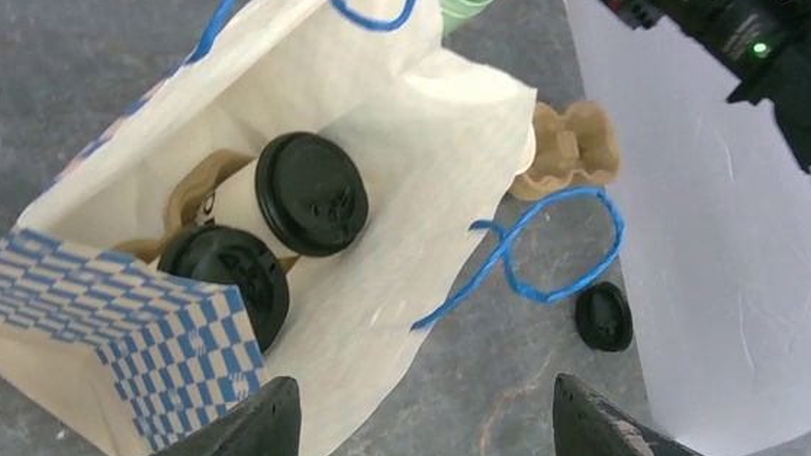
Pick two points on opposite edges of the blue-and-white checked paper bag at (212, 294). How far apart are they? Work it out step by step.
Physical size ≈ 34.6 cm
Edge pixels: (83, 435), (440, 48)
Apparent size = √((440 - 83)² + (435 - 48)²) = 527 px
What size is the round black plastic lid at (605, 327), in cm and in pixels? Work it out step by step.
Physical size ≈ 8.8 cm
Edge pixels: (595, 285), (611, 350)
Apparent size = √((611 - 595)² + (350 - 285)²) = 67 px
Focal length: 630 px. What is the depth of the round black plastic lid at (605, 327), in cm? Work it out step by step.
Depth = focal length × physical size / apparent size = 630 × 8.8 / 67 = 82.7 cm
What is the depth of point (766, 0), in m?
0.42
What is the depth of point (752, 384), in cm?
82.7
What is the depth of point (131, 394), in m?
0.35
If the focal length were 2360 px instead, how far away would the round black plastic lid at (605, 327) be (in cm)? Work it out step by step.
Depth = focal length × physical size / apparent size = 2360 × 8.8 / 67 = 310.0 cm
